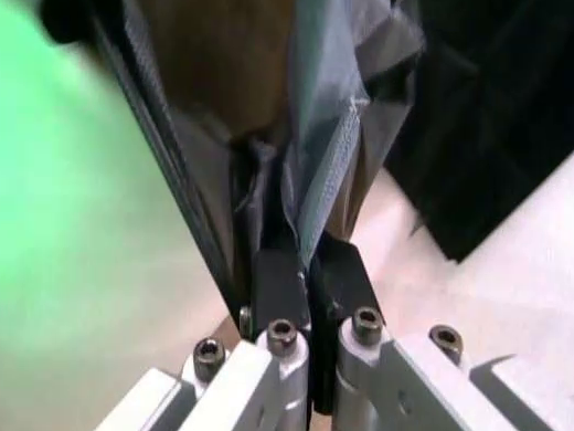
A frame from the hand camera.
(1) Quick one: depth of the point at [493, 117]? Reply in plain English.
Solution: The camera is separated from the point at [493, 117] by 427 mm.
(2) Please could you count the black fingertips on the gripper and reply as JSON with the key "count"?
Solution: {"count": 2}
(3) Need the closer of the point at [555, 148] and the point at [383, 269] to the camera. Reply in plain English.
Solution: For the point at [555, 148] versus the point at [383, 269], closer to the camera is the point at [555, 148].
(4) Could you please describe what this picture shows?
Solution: A robotic gripper with black fingertips is pinching dark, shiny, crinkled plastic-like material above a pale surface, with a green area at the left and another dark item at the right.
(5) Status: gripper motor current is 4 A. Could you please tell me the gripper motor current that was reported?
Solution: The reported gripper motor current is 4 A.
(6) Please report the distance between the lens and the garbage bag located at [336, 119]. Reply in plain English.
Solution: The distance between the camera and the garbage bag located at [336, 119] comes out to 123 mm.
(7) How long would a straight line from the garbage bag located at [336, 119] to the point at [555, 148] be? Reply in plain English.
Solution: The Euclidean distance from the garbage bag located at [336, 119] to the point at [555, 148] measures 413 mm.
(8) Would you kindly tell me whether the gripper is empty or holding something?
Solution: Holding something
